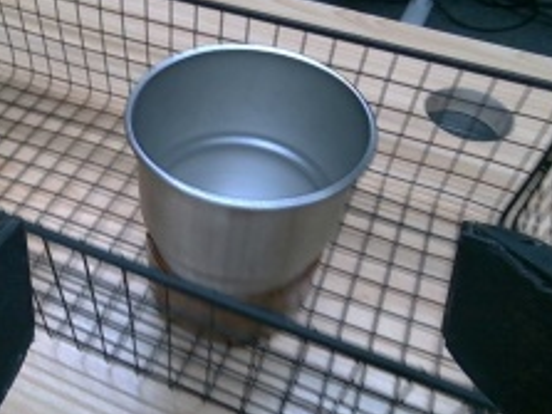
What's the camera's distance to the spot at pixel (191, 23)? Roughly is fine.

37cm

What's the camera's distance to the spot at pixel (365, 370)? Roughly is fine.

21cm

What's the camera's distance to the spot at pixel (75, 207)? Roughly is fine.

25cm

What's the camera's distance to the spot at pixel (402, 65)? Roughly is fine.

36cm

What's the camera's distance to the spot at pixel (434, 192)? Roughly is fine.

28cm

What's the camera's distance to the spot at pixel (23, 16)? Roughly is fine.

35cm

Compute the depth of the spot at pixel (157, 380) in camera coordinates. Roughly is fine.

20cm

